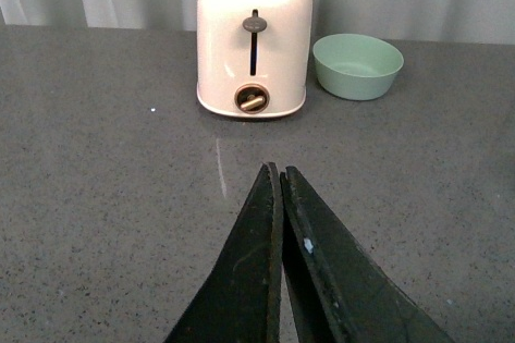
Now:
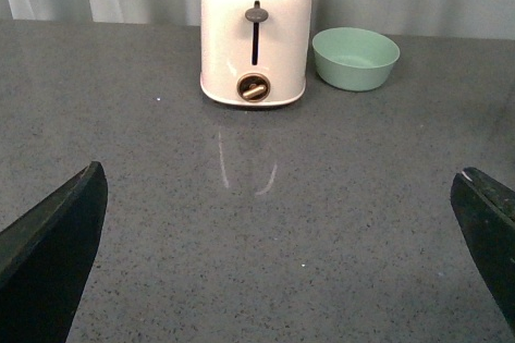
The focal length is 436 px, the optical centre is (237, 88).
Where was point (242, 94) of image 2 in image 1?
[240, 105]
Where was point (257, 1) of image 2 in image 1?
[255, 10]
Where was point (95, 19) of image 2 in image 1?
[89, 23]
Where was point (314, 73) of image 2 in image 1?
[314, 81]
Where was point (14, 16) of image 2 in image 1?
[6, 21]
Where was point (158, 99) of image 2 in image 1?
[153, 110]
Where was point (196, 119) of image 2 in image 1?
[192, 131]
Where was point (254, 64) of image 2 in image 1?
[252, 75]
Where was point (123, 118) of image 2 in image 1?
[116, 130]
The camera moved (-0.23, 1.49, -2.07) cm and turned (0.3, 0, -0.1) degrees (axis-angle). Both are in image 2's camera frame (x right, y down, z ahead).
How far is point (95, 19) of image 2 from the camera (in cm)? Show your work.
Same point in image 1: (89, 23)
Lens distortion: small
With the camera's turn undone = (89, 23) rotated by (-0.3, 0, 0.1) degrees = (89, 25)
Parallax in x = 89 - 95 = -6 px, too small to triangulate
Depth ≈ 79.0 cm
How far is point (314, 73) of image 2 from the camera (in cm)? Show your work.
Same point in image 1: (314, 81)
Lens distortion: small
With the camera's turn undone = (314, 81) rotated by (-0.3, 0, 0.1) degrees = (314, 83)
Parallax in y = 83 - 73 = 10 px
Pixels from centre = 83 - 88 = -5 px
Depth = (focal length * move down - pixels from centre * move ahead) / parallax = (436 * 1.49 - (-5) * (-2.07)) / 10 = (649.64 - 10.35) / 10 = 639.29 / 10 = 63.9 cm
